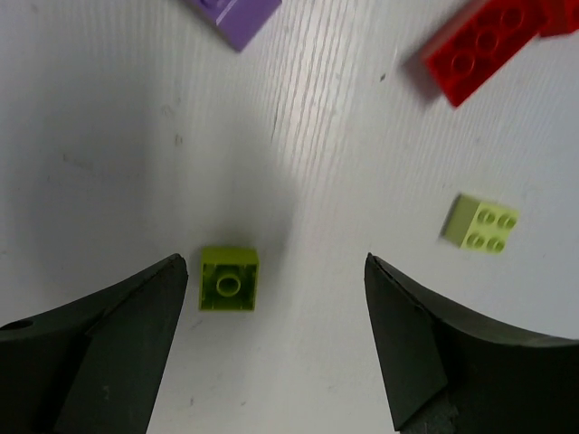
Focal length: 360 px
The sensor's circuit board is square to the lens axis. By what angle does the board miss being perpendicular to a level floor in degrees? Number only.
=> 67
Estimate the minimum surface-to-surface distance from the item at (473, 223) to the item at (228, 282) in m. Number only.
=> 0.125
